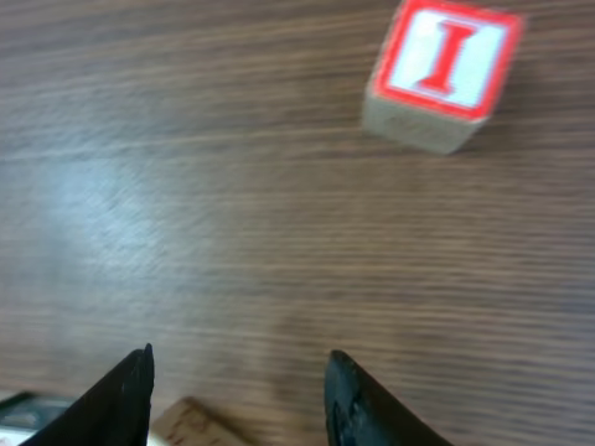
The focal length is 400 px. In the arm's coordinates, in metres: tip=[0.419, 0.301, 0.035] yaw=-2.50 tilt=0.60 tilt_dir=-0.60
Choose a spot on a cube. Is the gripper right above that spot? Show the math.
Cube: at (436, 82)
Spot straight below the gripper: (266, 340)
Error right in the image ≈ 0.049 m
Error up in the image ≈ 0.073 m
Image right, in the arm's axes = (cos(yaw), sin(yaw)) = (cos(-2.50), sin(-2.50)) = (-0.801, -0.598)
Image up, in the arm's axes = (-sin(yaw), cos(yaw)) = (0.598, -0.801)
Move = error right × image right + error up × image up = 0.049 × (-0.801, -0.598) + 0.073 × (0.598, -0.801) = (0.004, -0.088) m
New position = tip + move = (0.419, 0.301) + (0.004, -0.088) = (0.423, 0.213) m
Distance to move = √(0.004² + (-0.088)²) = 0.088 m
Lined up (within 0.02 m)? 0.088 ≥ 0.02, so no
